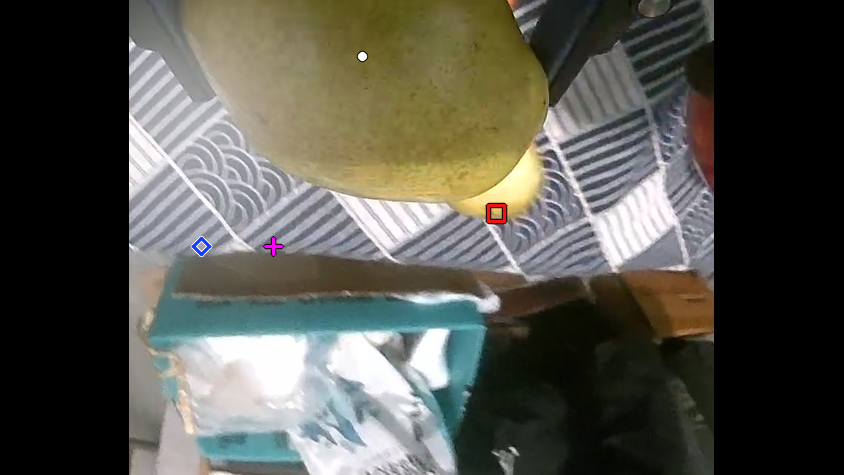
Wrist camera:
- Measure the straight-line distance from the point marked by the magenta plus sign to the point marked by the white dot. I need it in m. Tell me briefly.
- ~0.257m
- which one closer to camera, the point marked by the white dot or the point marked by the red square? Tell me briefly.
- That's the point marked by the white dot.
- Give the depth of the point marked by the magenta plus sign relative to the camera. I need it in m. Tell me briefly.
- Close to 0.312m.
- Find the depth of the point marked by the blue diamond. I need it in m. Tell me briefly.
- It's roughly 0.301m from the lens.
